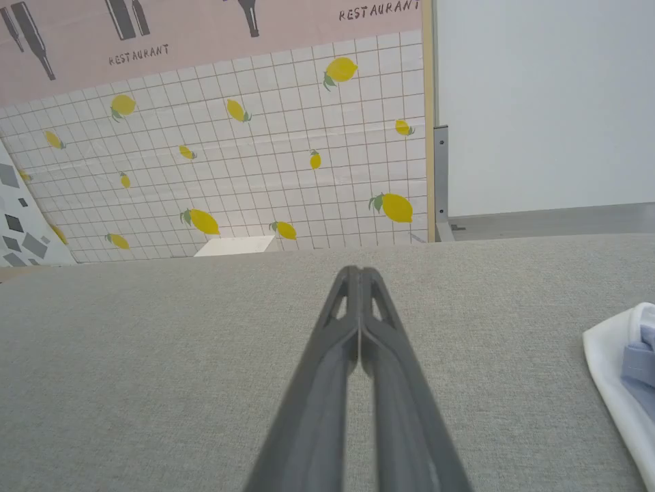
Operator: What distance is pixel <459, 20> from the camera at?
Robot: 33.0 inches
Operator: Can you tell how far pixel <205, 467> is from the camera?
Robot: 8.6 inches
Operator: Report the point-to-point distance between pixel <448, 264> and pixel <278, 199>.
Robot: 27.1 inches
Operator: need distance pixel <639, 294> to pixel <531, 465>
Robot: 8.2 inches
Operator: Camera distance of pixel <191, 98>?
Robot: 34.9 inches
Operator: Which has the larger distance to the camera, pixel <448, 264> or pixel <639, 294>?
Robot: pixel <448, 264>
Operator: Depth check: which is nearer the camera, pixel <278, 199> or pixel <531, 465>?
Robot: pixel <531, 465>
